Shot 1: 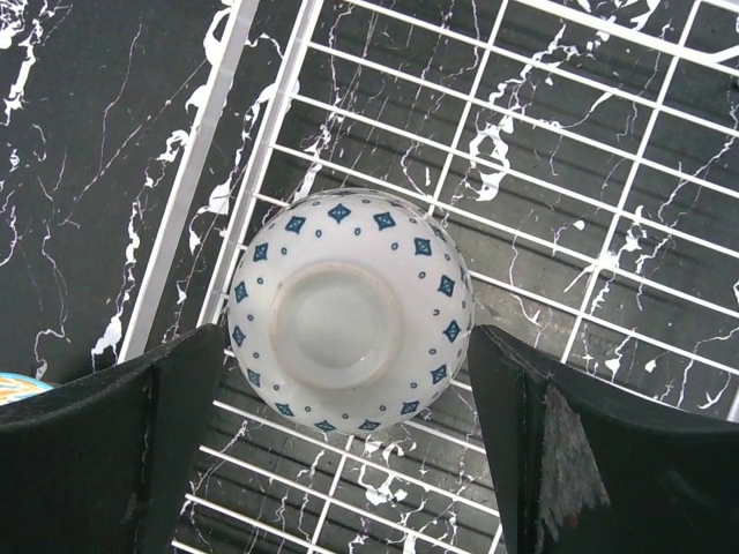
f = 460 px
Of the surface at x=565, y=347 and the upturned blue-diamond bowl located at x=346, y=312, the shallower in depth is the upturned blue-diamond bowl located at x=346, y=312.
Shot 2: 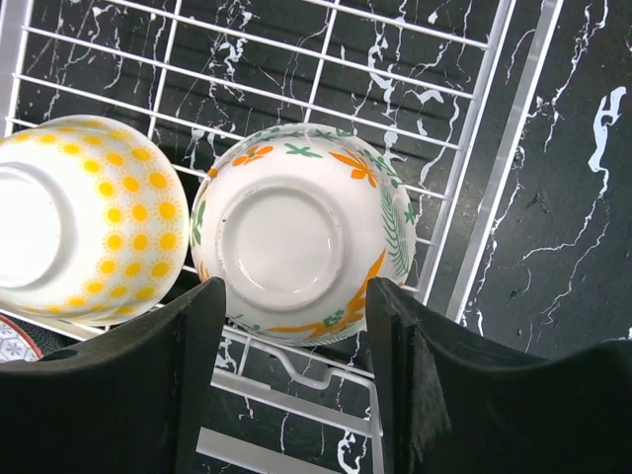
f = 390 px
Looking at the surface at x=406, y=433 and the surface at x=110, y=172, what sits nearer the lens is the surface at x=406, y=433.
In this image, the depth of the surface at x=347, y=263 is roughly 16 cm.
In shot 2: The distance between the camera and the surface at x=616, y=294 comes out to 24 cm.
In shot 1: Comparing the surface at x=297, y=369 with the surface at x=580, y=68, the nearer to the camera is the surface at x=297, y=369.
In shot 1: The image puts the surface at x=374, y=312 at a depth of 16 cm.
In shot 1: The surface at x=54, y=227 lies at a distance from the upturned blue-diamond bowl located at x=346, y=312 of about 22 cm.
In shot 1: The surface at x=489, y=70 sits 26 cm from the camera.
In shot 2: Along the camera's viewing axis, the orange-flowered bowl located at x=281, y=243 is 16 cm out.
